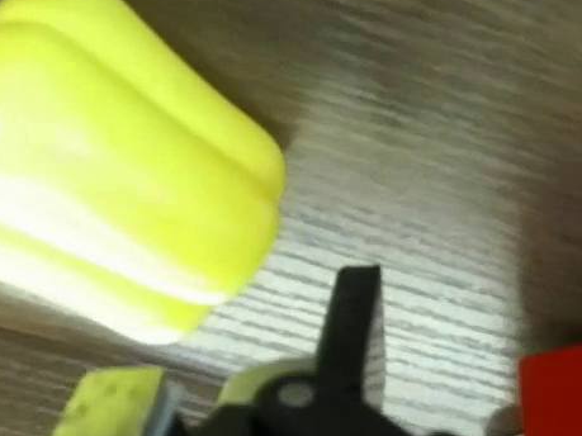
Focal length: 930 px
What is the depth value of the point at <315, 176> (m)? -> About 0.190 metres.
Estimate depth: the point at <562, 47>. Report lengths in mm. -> About 165 millimetres.
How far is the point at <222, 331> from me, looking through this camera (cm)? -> About 21.7 centimetres.
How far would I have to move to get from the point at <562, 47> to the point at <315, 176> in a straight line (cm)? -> About 5.6 centimetres.
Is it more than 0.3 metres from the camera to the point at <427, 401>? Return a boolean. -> False
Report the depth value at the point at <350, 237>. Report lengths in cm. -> About 19.7 centimetres.
